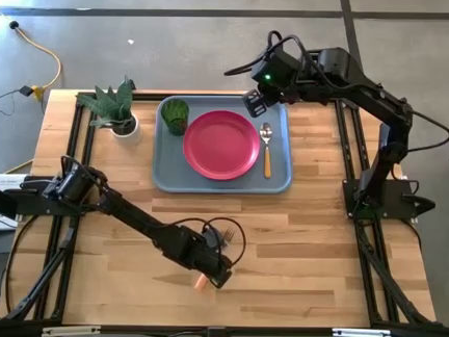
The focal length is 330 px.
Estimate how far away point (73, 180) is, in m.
0.70
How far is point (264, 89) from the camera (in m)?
0.72
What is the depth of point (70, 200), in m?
0.69
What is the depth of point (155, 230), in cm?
72.7
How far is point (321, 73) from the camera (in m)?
0.56
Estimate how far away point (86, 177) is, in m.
0.70
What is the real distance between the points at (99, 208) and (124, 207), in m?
0.05
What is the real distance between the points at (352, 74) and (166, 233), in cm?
49.6
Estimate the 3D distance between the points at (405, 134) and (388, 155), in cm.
6.8
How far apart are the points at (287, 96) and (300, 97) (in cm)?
4.9
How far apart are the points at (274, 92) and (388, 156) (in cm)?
27.5
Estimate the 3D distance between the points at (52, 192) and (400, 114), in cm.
83.5
